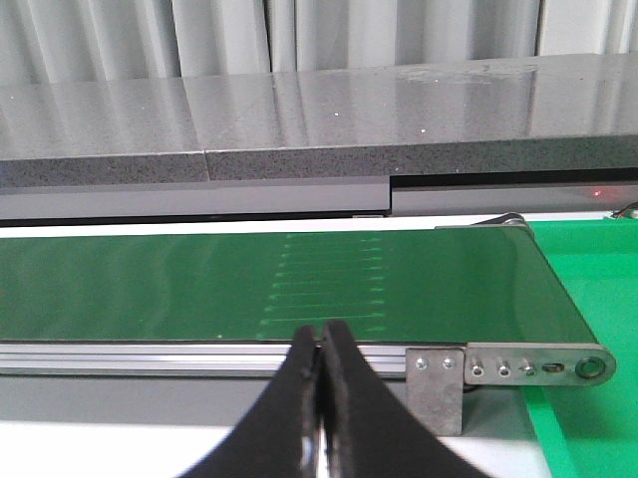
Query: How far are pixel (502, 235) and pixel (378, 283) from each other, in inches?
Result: 4.8 in.
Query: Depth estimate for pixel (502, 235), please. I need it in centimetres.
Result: 39.8 cm.
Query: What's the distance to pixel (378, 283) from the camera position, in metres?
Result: 0.350 m.
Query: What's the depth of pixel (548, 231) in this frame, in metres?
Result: 0.486 m.
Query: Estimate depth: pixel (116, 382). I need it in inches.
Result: 15.0 in.
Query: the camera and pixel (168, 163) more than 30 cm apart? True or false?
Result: True.
